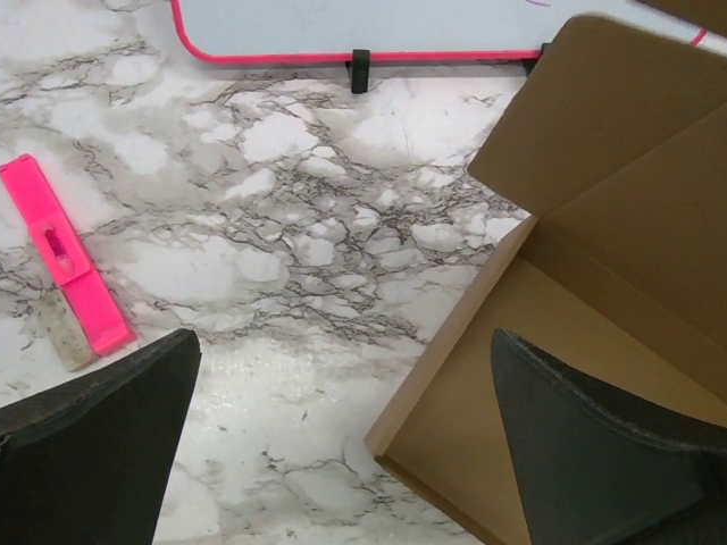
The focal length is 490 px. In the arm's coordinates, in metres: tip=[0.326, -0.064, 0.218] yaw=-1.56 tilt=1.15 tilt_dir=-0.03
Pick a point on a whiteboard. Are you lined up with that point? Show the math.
Whiteboard: pixel (233, 31)
Going straight down, the gripper lands at: (327, 384)
Gap right in the image ≈ -0.073 m
Gap up in the image ≈ 0.249 m
Image right, in the arm's axes = (cos(yaw), sin(yaw)) = (cos(-1.56), sin(-1.56)) = (0.011, -1.000)
Image up, in the arm's axes = (-sin(yaw), cos(yaw)) = (1.000, 0.011)
Move = gap right × image right + gap up × image up = -0.073 × (0.011, -1.000) + 0.249 × (1.000, 0.011) = (0.248, 0.076) m
Goal = tip + move = (0.326, -0.064) + (0.248, 0.076) = (0.574, 0.012) m
Distance to move = √(0.248² + 0.076²) = 0.259 m
Lined up (within 0.02 m)? 0.259 ≥ 0.02, so no
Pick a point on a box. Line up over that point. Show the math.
Box: pixel (665, 148)
Going straight down, the gripper lands at: (327, 384)
Gap right in the image ≈ 0.125 m
Gap up in the image ≈ 0.077 m
Image right, in the arm's axes = (cos(yaw), sin(yaw)) = (cos(-1.56), sin(-1.56)) = (0.011, -1.000)
Image up, in the arm's axes = (-sin(yaw), cos(yaw)) = (1.000, 0.011)
Move = gap right × image right + gap up × image up = 0.125 × (0.011, -1.000) + 0.077 × (1.000, 0.011) = (0.078, -0.124) m
Goal = tip + move = (0.326, -0.064) + (0.078, -0.124) = (0.404, -0.188) m
Distance to move = √(0.078² + (-0.124)²) = 0.146 m
Lined up before the move (within 0.02 m)? 0.146 ≥ 0.02, so no
